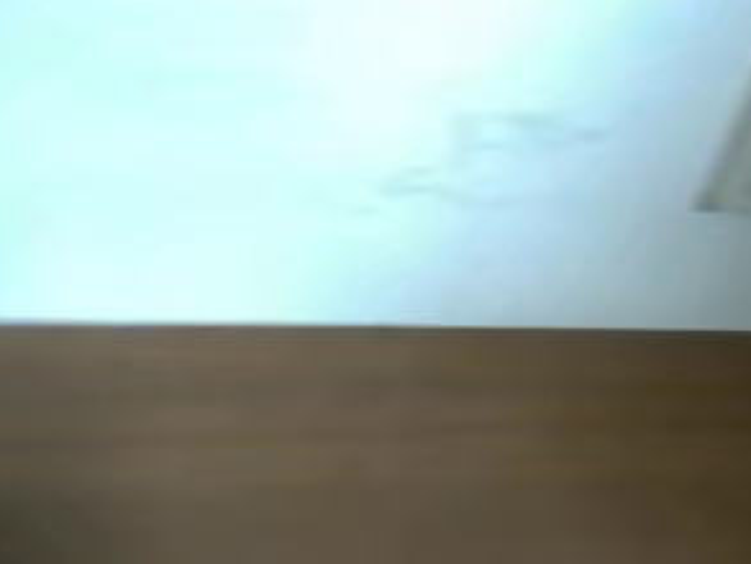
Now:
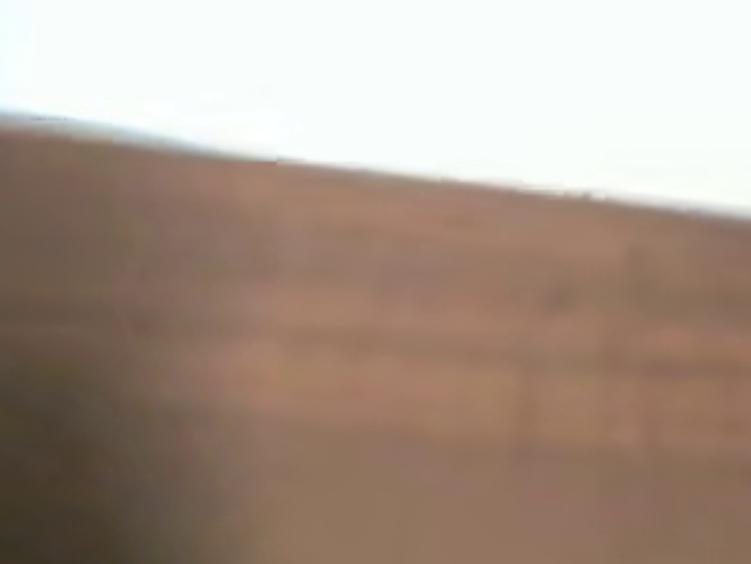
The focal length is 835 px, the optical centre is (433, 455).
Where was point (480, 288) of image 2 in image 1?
[308, 395]
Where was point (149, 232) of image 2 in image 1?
[66, 386]
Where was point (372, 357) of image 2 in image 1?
[236, 447]
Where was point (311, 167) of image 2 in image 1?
[179, 334]
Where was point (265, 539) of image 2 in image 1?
out of view
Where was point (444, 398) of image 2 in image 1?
[290, 467]
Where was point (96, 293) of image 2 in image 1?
[30, 429]
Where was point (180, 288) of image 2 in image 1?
[92, 419]
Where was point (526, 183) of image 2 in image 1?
[332, 326]
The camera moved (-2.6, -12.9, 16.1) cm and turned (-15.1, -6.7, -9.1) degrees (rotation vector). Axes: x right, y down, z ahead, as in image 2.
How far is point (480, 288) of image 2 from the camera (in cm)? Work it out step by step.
Match in image 1: (308, 395)
Lens distortion: small
With the camera's turn undone = (308, 395) rotated by (15.1, 6.7, 9.1) degrees = (432, 154)
Parallax in y = 154 - 288 = -134 px
Pixels from centre = 154 - 455 = -301 px
Depth = (focal length × move down - pixels from centre × move ahead) / parallax = (835 × (-12.9) - (-301) × 16.1) / (-134) = (-10771.5 - (-4846.1)) / (-134) = -5925.4 / (-134) = 44.2 cm
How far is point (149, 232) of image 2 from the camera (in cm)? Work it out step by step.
Match in image 1: (66, 386)
Lens distortion: small
With the camera's turn undone = (66, 386) rotated by (15.1, 6.7, 9.1) degrees = (191, 110)
Parallax in y = 110 - 232 = -122 px
Pixels from centre = 110 - 455 = -345 px
Depth = (focal length × move down - pixels from centre × move ahead) / parallax = (835 × (-12.9) - (-345) × 16.1) / (-122) = (-10771.5 - (-5554.5)) / (-122) = -5217 / (-122) = 42.8 cm
